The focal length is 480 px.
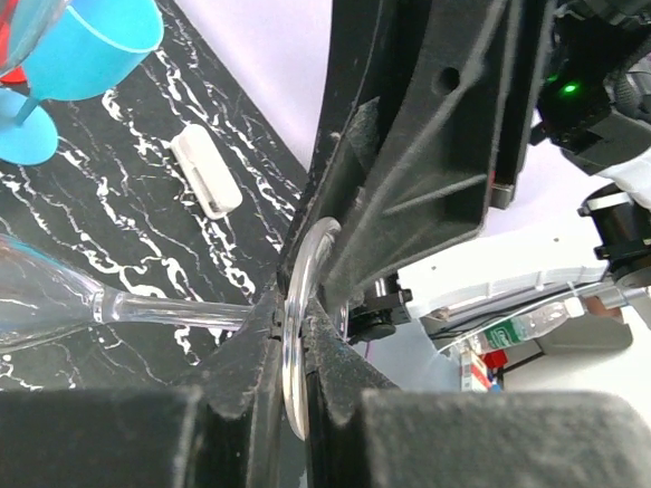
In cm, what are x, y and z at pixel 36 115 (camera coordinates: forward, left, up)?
(41.9, 26.1, 11.6)

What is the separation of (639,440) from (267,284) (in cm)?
55.7

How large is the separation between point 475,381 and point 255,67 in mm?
667

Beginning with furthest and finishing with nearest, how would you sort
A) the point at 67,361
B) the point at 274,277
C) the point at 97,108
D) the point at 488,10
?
the point at 274,277
the point at 97,108
the point at 67,361
the point at 488,10

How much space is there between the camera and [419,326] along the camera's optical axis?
0.851 meters

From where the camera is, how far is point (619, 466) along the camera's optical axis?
0.031m

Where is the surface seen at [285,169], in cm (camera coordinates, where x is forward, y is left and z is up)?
(71.7, 6.1, 11.1)

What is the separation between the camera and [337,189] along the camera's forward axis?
0.537 ft

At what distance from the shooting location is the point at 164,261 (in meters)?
0.472

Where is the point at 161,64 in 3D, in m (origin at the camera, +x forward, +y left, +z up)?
(0.590, 0.205, 0.224)

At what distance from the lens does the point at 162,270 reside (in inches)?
18.37

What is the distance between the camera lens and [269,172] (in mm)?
683

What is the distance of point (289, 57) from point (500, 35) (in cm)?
61.0

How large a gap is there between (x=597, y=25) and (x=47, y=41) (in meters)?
0.319

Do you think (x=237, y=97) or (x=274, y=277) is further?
(x=237, y=97)

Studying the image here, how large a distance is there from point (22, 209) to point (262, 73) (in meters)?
0.447

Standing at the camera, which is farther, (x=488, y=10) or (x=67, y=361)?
(x=67, y=361)

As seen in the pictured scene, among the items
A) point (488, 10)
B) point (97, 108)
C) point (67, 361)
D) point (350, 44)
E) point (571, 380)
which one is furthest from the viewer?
point (571, 380)

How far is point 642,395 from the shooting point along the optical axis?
8.331ft

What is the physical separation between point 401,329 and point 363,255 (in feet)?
2.174

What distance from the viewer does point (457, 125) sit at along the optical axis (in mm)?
174

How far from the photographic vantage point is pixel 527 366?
10.049 ft

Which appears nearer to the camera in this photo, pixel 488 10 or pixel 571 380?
pixel 488 10
